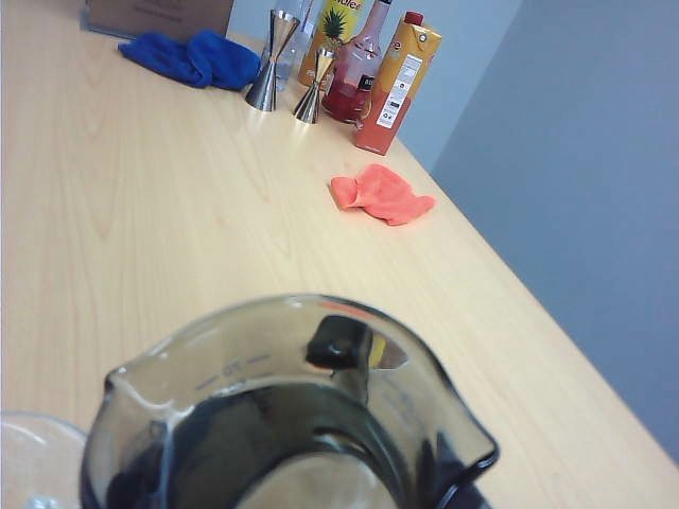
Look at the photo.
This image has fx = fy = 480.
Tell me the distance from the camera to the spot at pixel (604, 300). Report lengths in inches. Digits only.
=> 65.1
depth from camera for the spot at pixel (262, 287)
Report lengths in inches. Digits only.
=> 20.3
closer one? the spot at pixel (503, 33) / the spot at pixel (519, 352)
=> spot at pixel (519, 352)
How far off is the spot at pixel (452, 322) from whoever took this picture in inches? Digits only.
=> 23.5
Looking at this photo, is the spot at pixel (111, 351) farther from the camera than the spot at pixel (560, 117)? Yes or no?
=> no
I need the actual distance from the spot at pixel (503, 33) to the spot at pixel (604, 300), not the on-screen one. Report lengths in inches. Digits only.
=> 52.8
